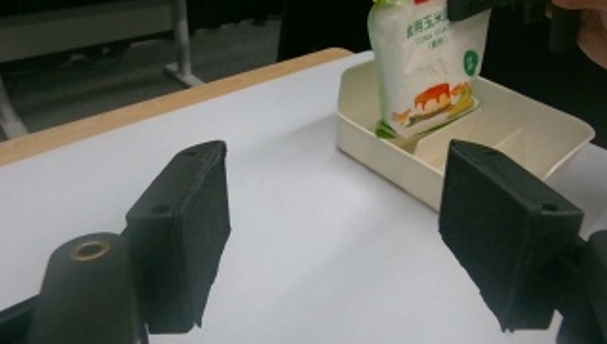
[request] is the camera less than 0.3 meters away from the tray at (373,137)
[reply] no
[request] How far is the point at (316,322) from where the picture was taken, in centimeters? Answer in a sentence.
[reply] From the lens, the point at (316,322) is about 30.0 centimeters away.
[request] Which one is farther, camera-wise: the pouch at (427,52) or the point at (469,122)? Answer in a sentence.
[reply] Of the pouch at (427,52) and the point at (469,122), the one farther from the camera is the point at (469,122).
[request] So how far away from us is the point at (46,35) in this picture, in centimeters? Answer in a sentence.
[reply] Seen from the camera, the point at (46,35) lies at a depth of 155.1 centimeters.
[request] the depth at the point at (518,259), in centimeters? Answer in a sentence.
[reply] The camera sees the point at (518,259) at a depth of 7.7 centimeters.
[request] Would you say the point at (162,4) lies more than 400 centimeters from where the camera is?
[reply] no
